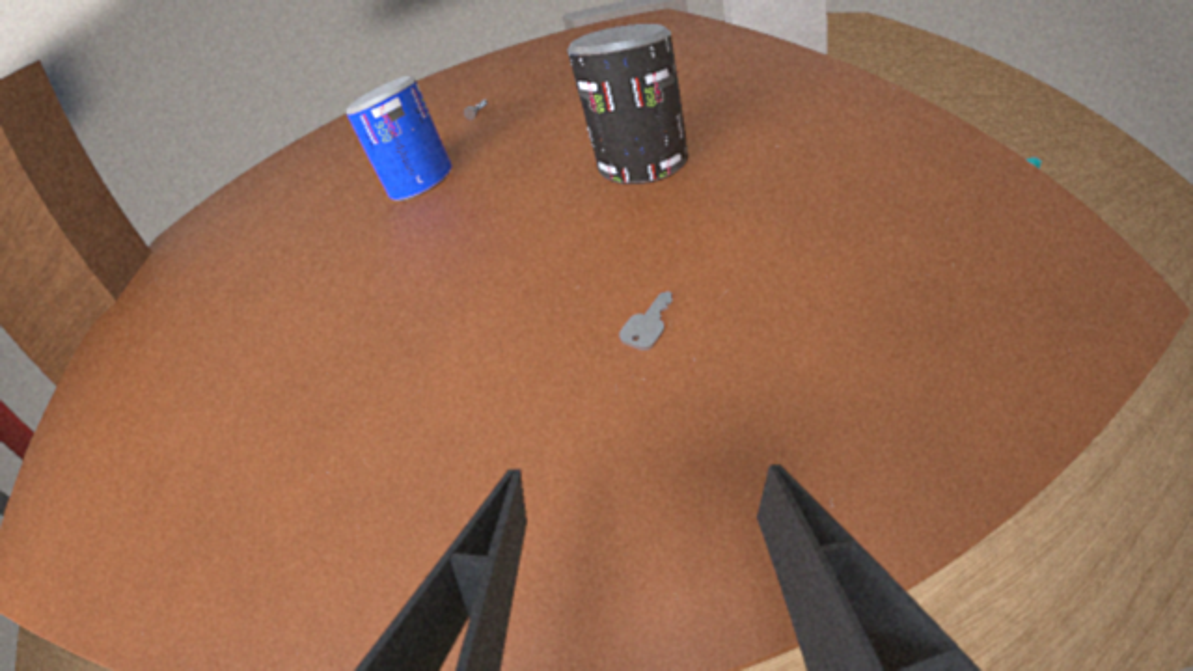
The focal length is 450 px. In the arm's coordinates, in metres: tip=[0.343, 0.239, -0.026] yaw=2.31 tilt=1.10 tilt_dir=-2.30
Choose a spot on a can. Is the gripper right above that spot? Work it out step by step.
Can: pixel (630, 101)
Going straight down, the gripper lands at: (666, 557)
Offset right in the picture ≈ 0.008 m (measured parallel to the ground, though from here the point appears left of the landing spot)
Offset up in the picture ≈ 0.257 m
Picture right, in the arm's axes = (cos(yaw), sin(yaw)) = (cos(2.31), sin(2.31)) = (-0.674, 0.739)
Picture up, in the arm's axes = (-sin(yaw), cos(yaw)) = (-0.739, -0.674)
Move = offset right · picture right + offset up · picture up = 0.008 · (-0.674, 0.739) + 0.257 · (-0.739, -0.674) = (-0.195, -0.167) m
New position = tip + move = (0.343, 0.239) + (-0.195, -0.167) = (0.148, 0.072) m
Length of the move = √((-0.195)² + (-0.167)²) = 0.257 m
Lined up (within 0.02 m)? 0.257 ≥ 0.02, so no
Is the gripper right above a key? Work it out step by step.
Key: pixel (645, 325)
Going straight down, the gripper lands at: (666, 557)
Offset right in the picture ≈ -0.002 m
Offset up in the picture ≈ 0.115 m
Picture right, in the arm's axes = (cos(yaw), sin(yaw)) = (cos(2.31), sin(2.31)) = (-0.674, 0.739)
Picture up, in the arm's axes = (-sin(yaw), cos(yaw)) = (-0.739, -0.674)
Move = offset right · picture right + offset up · picture up = -0.002 · (-0.674, 0.739) + 0.115 · (-0.739, -0.674) = (-0.084, -0.079) m
New position = tip + move = (0.343, 0.239) + (-0.084, -0.079) = (0.259, 0.160) m
Length of the move = √((-0.084)² + (-0.079)²) = 0.115 m
Lined up (within 0.02 m)? 0.115 ≥ 0.02, so no
